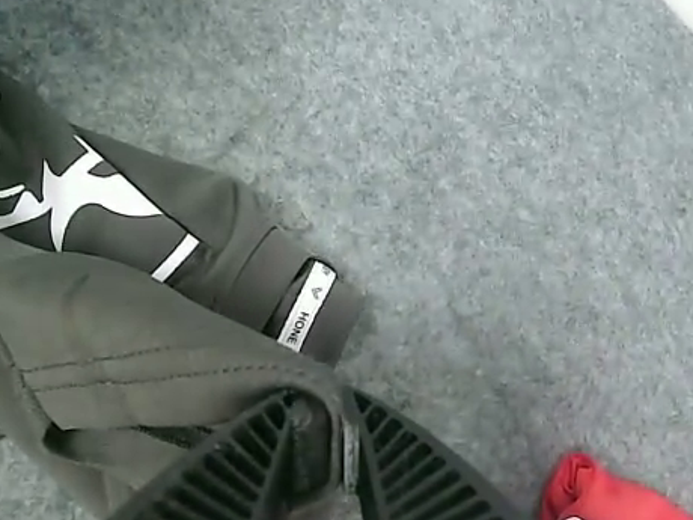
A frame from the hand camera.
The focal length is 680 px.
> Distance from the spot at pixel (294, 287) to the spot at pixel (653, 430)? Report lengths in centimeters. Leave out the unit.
21.5
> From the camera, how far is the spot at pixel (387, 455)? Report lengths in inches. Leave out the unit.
4.5
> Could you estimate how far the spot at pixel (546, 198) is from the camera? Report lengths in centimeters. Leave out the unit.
35.3
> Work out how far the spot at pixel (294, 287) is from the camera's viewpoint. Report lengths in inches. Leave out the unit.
10.1
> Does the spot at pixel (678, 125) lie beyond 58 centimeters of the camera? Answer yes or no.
no
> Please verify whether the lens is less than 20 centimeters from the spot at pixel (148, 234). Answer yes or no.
no
